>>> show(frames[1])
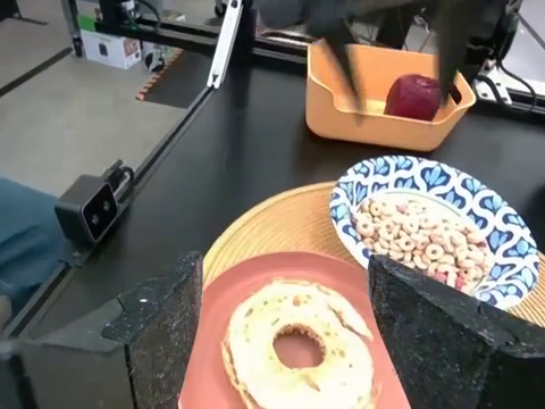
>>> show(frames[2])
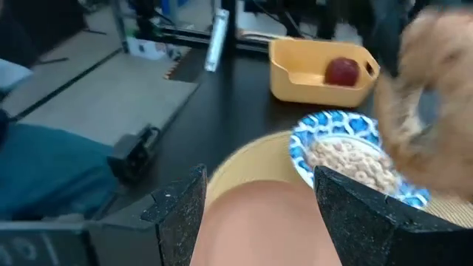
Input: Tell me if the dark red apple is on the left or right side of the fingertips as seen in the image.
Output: Right
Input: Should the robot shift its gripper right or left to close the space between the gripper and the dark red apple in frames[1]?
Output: Right
